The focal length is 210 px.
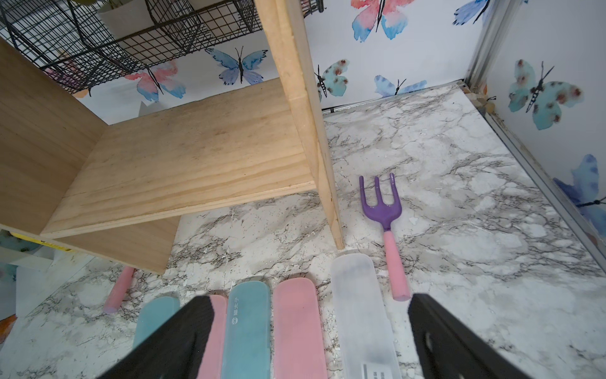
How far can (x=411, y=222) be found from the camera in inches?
15.27

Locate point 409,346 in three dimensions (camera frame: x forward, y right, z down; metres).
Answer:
(0.300, 0.149, 0.209)

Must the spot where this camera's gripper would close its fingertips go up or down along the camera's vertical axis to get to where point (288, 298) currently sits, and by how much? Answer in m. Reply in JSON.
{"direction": "down", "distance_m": 0.121}

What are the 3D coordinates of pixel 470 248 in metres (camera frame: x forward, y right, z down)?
(0.346, 0.271, 0.091)

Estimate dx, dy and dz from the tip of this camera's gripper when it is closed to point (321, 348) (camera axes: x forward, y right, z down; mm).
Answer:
(220, 20, 170)

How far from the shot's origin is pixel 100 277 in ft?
1.599

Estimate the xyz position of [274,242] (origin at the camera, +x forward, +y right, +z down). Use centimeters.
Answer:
(43.3, -6.2, 10.3)

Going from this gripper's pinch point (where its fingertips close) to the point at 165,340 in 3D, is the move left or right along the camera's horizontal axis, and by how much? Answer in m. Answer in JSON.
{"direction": "left", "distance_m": 0.051}

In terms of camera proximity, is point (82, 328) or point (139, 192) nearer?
point (139, 192)

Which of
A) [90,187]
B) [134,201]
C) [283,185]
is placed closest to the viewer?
[283,185]

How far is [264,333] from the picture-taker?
0.344 meters

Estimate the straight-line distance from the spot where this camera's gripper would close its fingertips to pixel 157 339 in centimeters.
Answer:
5.9

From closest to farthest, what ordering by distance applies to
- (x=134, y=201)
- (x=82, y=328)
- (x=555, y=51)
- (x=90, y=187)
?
(x=134, y=201) → (x=90, y=187) → (x=555, y=51) → (x=82, y=328)

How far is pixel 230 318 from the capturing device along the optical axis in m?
0.366

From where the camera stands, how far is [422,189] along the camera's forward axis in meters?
0.415

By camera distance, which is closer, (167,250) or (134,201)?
(134,201)

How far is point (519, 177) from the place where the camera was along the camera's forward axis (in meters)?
0.384

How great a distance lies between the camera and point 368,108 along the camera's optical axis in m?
0.566

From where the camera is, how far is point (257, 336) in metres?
0.343

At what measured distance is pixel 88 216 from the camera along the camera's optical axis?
0.916ft

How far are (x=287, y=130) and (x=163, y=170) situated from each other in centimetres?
17.9

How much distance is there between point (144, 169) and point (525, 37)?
719mm

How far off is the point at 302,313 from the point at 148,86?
2.000 feet

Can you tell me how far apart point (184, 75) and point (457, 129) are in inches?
25.44

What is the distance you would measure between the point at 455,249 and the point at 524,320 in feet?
0.353

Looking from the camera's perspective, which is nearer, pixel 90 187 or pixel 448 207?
pixel 90 187

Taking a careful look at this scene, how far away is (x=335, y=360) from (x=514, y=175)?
433mm
